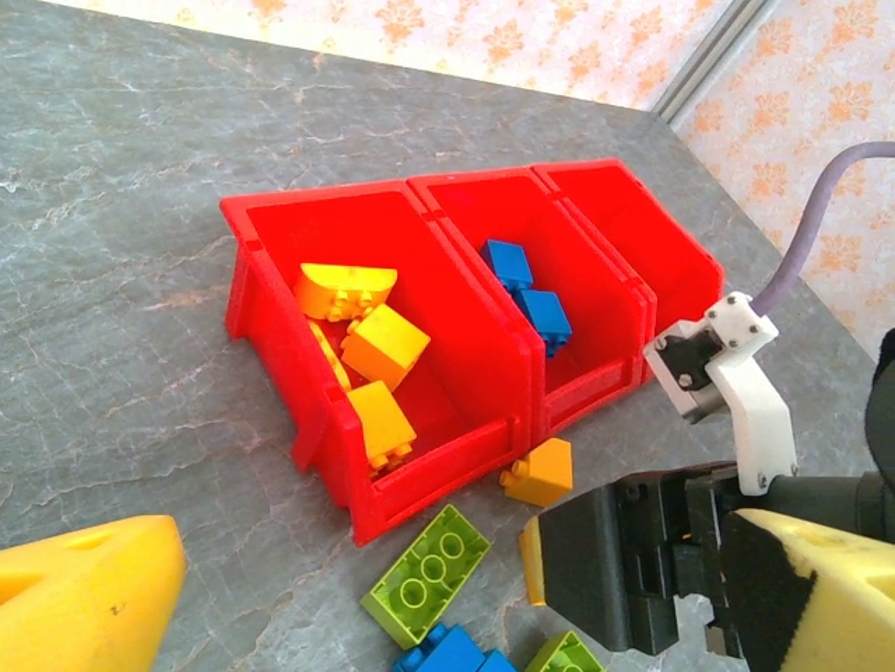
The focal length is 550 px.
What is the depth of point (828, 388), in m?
0.561
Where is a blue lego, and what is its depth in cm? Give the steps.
Position in the image: (541, 307)
Endpoints: (531, 290), (563, 345)
Size in pixels = √((563 - 531)² + (345 - 290)²) = 64 px
Real size ≈ 4.6 cm
Depth = focal length × real size / size in pixels = 550 × 4.6 / 64 = 39.5 cm
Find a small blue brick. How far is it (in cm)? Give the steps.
Position in the image: (505, 258)
Endpoints: (493, 239), (527, 287)
Size in pixels = √((527 - 493)² + (287 - 239)²) = 59 px
Real size ≈ 4.6 cm
Depth = focal length × real size / size in pixels = 550 × 4.6 / 59 = 42.9 cm
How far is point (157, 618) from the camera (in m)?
0.089
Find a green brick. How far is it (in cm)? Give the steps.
Position in the image: (409, 601)
Endpoints: (384, 628), (474, 527)
Size in pixels = √((474 - 384)² + (628 - 527)²) = 135 px
Real size ≈ 6.6 cm
Depth = focal length × real size / size in pixels = 550 × 6.6 / 135 = 26.9 cm
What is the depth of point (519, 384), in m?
0.303
